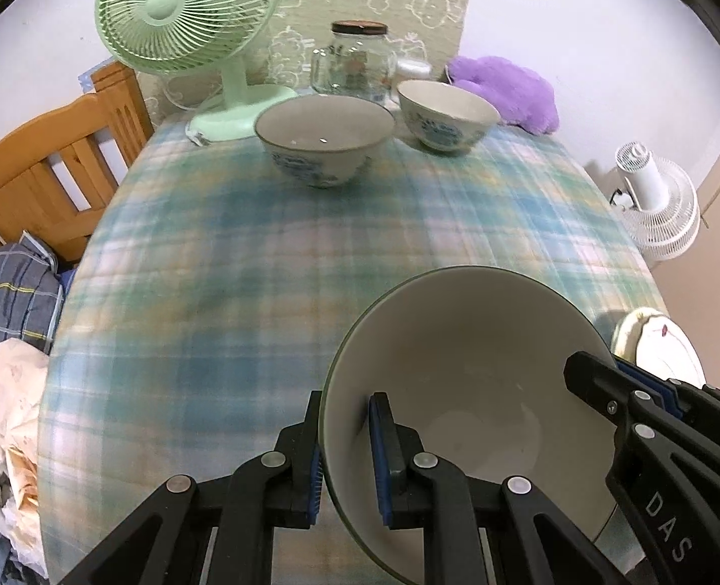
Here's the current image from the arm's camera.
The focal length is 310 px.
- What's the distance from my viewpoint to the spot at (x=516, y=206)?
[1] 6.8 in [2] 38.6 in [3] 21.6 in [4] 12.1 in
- 4
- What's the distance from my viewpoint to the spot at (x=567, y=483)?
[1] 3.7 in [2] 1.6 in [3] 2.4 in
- 1
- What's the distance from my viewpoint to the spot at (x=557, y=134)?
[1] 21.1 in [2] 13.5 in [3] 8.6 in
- 1
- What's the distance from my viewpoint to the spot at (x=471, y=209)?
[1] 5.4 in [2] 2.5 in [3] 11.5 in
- 3
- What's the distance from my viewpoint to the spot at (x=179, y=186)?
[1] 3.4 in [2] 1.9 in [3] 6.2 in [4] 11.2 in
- 4
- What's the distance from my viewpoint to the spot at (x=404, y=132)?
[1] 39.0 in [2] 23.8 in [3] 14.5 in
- 3
